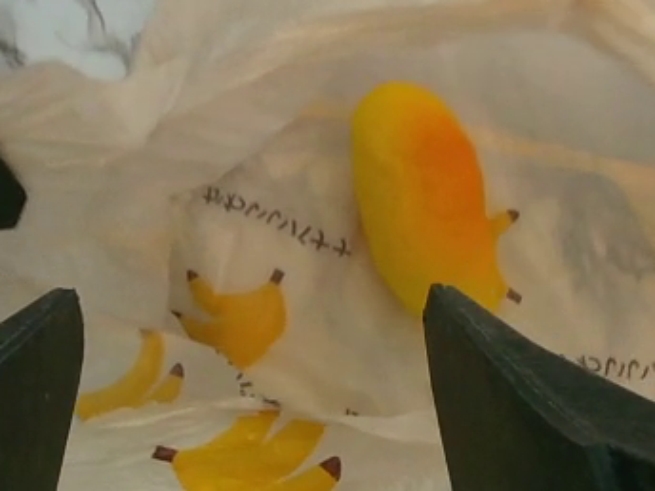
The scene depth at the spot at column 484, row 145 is forty centimetres.
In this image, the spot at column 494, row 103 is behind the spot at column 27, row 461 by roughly twenty-nine centimetres.
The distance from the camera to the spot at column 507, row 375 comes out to ten centimetres.
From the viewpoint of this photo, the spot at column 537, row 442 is nine centimetres away.
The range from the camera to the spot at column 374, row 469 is twenty-five centimetres.
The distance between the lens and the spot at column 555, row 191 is thirty-nine centimetres.
